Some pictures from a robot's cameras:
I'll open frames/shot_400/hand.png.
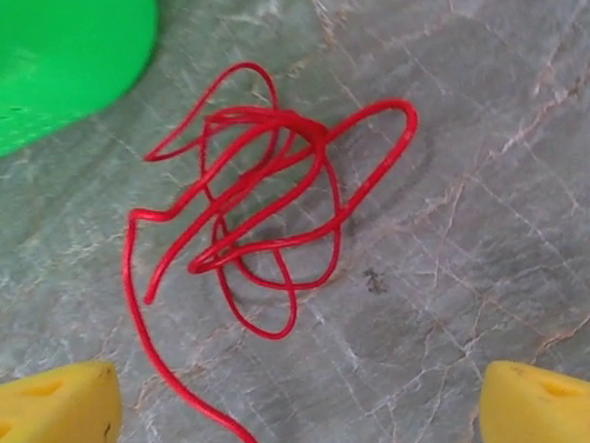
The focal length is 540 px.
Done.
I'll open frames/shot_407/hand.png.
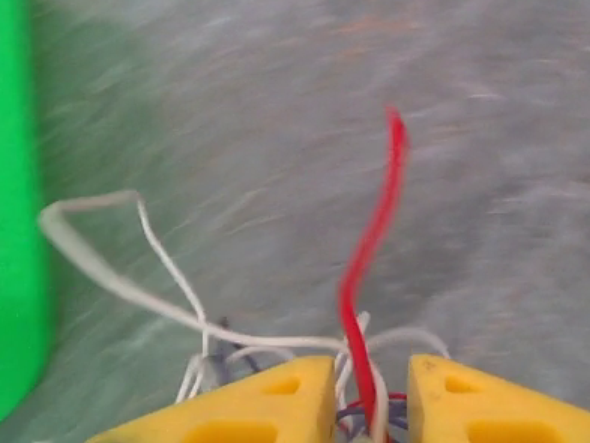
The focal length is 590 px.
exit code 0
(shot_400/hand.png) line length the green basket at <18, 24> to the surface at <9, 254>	12 cm.
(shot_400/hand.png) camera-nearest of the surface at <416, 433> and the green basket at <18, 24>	The green basket at <18, 24>.
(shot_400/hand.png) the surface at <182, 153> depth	19 cm.
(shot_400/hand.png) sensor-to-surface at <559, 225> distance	14 cm.
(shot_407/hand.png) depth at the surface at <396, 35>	30 cm.
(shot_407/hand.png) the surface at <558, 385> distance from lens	22 cm.
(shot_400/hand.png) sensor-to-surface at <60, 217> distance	21 cm.
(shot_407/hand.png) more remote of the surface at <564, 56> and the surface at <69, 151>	The surface at <69, 151>.
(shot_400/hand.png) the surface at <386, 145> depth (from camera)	16 cm.
